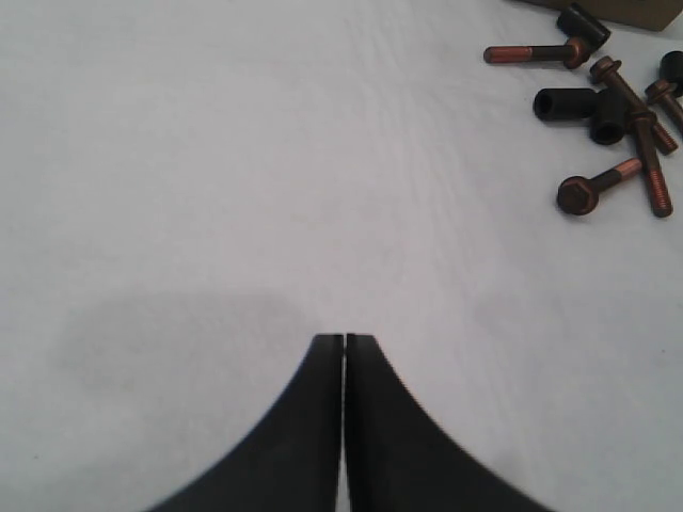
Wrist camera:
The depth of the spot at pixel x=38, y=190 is 20.3 cm.
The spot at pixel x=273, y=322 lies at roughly 20.0 cm from the camera.
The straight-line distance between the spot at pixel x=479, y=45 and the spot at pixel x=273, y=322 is 23.6 cm.
